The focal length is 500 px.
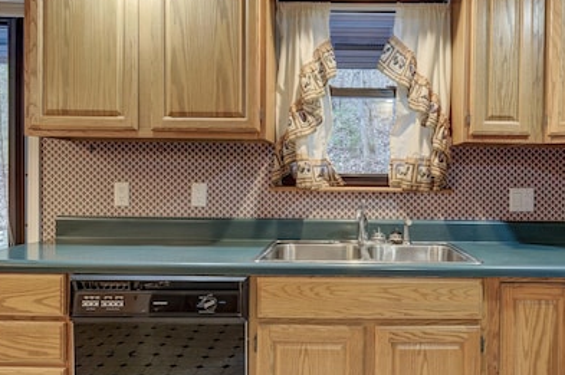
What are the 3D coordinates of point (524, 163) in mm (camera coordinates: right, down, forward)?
(1114, -113, 2190)

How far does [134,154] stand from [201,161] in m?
0.31

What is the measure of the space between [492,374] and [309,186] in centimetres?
107

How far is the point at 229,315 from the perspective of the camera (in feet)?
5.57

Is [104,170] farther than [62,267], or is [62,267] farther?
[104,170]

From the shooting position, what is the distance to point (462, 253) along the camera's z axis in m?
1.91

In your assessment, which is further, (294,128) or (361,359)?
(294,128)

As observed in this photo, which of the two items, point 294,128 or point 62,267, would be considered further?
point 294,128

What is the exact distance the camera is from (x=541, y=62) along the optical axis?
1.88 m

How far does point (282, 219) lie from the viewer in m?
2.31

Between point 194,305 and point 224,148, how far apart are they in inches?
34.0

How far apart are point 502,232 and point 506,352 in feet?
2.34

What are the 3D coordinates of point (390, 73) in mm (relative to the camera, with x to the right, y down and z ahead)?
(494, -518, 2242)

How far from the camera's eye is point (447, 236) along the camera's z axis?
220 cm

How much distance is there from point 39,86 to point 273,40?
37.9 inches

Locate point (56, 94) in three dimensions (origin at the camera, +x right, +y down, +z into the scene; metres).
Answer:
(-0.88, -0.37, 2.11)

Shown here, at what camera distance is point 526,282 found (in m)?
1.61

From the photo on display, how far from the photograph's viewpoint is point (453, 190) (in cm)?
223

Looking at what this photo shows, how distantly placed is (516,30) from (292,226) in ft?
4.13

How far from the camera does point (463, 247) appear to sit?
6.74ft

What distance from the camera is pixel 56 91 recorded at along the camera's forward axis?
211 cm
